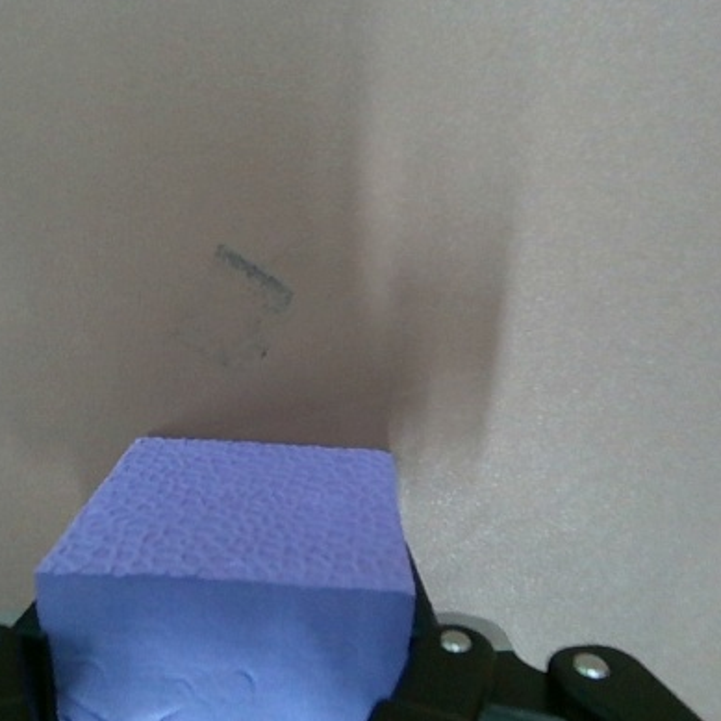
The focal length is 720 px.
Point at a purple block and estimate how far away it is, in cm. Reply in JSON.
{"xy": [228, 594], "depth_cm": 11.0}
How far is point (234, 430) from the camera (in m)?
0.17
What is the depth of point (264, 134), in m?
0.15
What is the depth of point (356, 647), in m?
0.11
